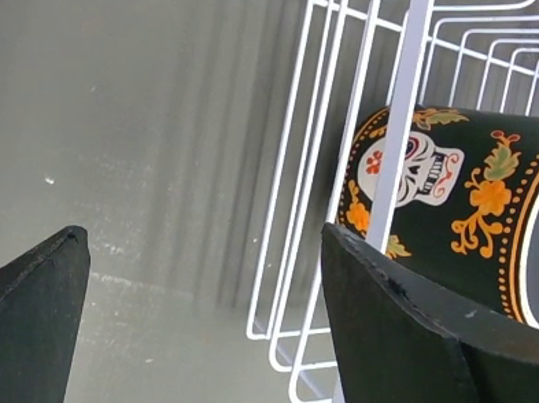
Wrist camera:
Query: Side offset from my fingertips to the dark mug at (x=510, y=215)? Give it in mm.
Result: 129 millimetres to the right.
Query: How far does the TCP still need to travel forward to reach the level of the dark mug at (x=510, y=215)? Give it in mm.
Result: 48 millimetres.
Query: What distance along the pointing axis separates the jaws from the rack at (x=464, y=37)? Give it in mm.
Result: 230 millimetres.
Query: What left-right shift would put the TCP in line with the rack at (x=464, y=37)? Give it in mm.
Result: 182 millimetres to the right.
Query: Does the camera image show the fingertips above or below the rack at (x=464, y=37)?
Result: Below.
